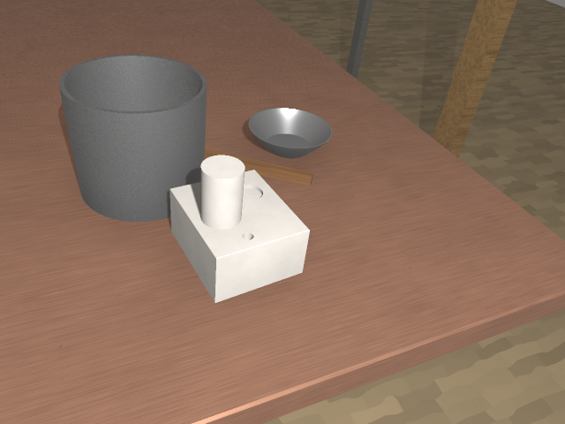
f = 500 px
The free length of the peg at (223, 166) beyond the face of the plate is 4.6 cm.
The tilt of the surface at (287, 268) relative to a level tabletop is 90°.
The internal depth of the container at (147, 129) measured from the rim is 10.3 cm.
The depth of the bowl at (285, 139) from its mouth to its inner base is 2.3 cm.
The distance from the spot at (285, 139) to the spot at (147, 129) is 22.0 cm.
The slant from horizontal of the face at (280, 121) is 48°.
